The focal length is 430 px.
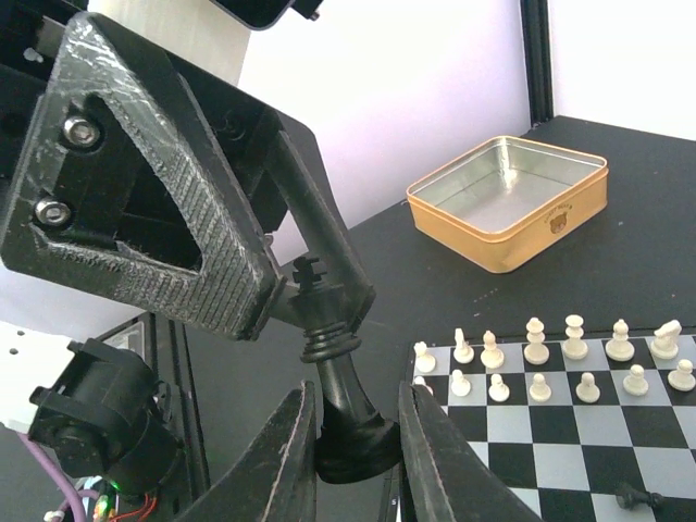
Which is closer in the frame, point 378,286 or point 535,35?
point 378,286

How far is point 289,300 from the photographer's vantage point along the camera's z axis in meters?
0.095

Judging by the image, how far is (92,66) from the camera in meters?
0.092

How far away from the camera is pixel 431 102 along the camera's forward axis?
2.330 ft

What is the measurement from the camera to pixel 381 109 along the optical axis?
68.0cm

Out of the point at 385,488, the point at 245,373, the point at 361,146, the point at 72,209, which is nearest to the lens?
the point at 72,209

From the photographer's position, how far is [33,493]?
1.511ft

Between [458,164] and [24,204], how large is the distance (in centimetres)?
59.0

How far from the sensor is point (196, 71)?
0.116 metres

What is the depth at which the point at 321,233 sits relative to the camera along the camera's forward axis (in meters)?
0.109

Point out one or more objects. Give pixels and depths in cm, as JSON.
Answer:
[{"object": "black king", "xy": [348, 423], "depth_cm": 8.5}]

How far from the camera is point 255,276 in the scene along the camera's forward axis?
7.9 centimetres

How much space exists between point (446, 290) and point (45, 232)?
0.433m

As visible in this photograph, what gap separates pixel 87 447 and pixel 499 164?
2.009 ft

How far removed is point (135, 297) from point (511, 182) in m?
0.628

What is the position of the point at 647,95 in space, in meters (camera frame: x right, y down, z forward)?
(0.448, -0.246, 0.620)

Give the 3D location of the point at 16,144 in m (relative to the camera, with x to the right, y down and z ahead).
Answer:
(-0.092, -0.033, 0.119)

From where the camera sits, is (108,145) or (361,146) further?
(361,146)
